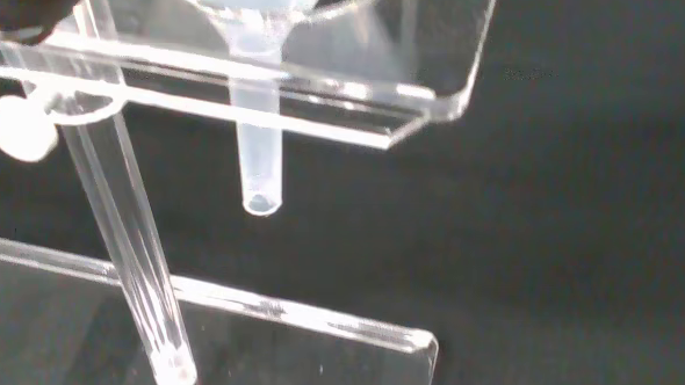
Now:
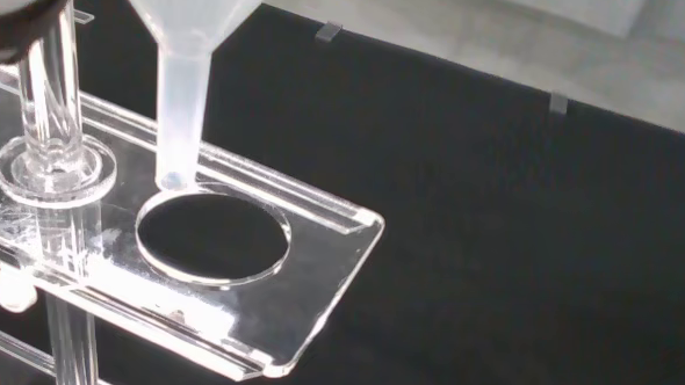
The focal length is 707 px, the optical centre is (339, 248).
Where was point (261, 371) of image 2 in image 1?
[423, 117]
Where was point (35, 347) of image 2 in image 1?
[82, 255]
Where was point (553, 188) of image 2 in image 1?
out of view
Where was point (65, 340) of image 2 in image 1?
[110, 206]
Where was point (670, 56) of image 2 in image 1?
out of view
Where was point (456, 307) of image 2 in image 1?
[542, 114]
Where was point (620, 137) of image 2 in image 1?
out of view
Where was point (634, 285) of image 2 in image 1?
out of view
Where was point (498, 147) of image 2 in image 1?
out of view
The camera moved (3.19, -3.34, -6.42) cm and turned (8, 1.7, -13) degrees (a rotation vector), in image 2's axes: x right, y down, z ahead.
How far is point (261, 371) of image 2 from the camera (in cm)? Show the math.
In image 1: (423, 117)
Lens distortion: small
Without the rotation = (423, 117) rotated by (-8, -1.7, 13) degrees = (417, 236)
Shift in x = 417 - 261 = 156 px
Pixels from centre = 417 - 339 = 78 px
Depth = (focal length * move right - pixels from centre * move ahead) / shift = (707 * 3.19 - 78 * (-6.42)) / 156 = (2255.33 - (-500.76)) / 156 = 2756.09 / 156 = 17.7 cm
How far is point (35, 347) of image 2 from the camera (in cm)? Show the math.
In image 1: (82, 255)
Lens distortion: small
Without the rotation = (82, 255) rotated by (-8, -1.7, 13) degrees = (51, 293)
Shift in y = 293 - 347 = -54 px
Pixels from centre = 293 - 248 = 45 px
Depth = (focal length * move down - pixels from centre * move ahead) / shift = (707 * (-3.34) - 45 * (-6.42)) / (-54) = (-2361.38 - (-288.9)) / (-54) = -2072.48 / (-54) = 38.4 cm
